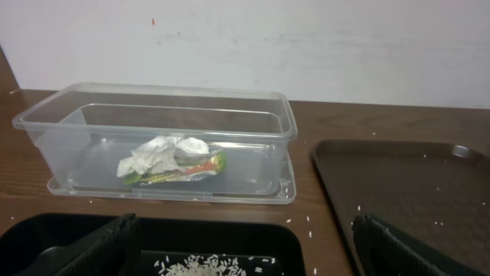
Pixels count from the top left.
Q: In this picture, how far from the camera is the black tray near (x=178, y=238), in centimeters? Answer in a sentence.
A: Measured from the camera, the black tray near (x=178, y=238) is 25.2 cm away.
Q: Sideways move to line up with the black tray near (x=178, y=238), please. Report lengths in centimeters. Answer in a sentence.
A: Centering the tool tip on the black tray near (x=178, y=238) calls for a sideways translation of 6.9 cm left.
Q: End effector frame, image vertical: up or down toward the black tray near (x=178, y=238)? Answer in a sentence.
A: Judging by the wrist camera, the tool tip reaches alignment with the black tray near (x=178, y=238) by moving down.
